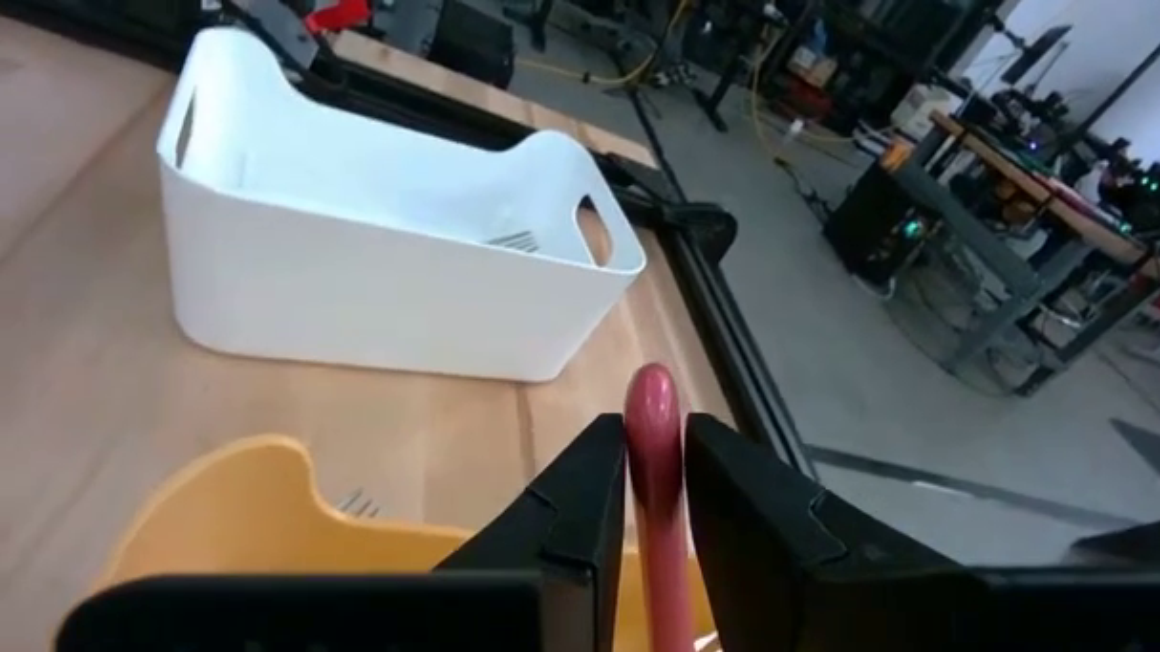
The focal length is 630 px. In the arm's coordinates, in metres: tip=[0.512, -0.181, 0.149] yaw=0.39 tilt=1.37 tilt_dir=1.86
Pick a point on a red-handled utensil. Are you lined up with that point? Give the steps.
Red-handled utensil: pixel (650, 444)
Where the gripper would land if it went straight down: below the image
Error right in the image: about -0.007 m
Error up in the image: about -0.007 m (measured in the arm's xy plane; from this camera angle, the point appears above the landing spot)
Image right, in the arm's axes = (cos(yaw), sin(yaw)) = (cos(0.39), sin(0.39)) = (0.925, 0.380)
Image up, in the arm's axes = (-sin(yaw), cos(yaw)) = (-0.380, 0.925)
Move = error right * image right + error up * image up = -0.007 * (0.925, 0.380) + (-0.007) * (-0.380, 0.925) = (-0.004, -0.009) m
Target = tip + move = (0.512, -0.181) + (-0.004, -0.009) = (0.508, -0.190) m
Distance to move = sqrt((-0.004)^2 + (-0.009)^2) = 0.010 m
Lined up (within 0.02 m)? 0.010 < 0.02, so yes
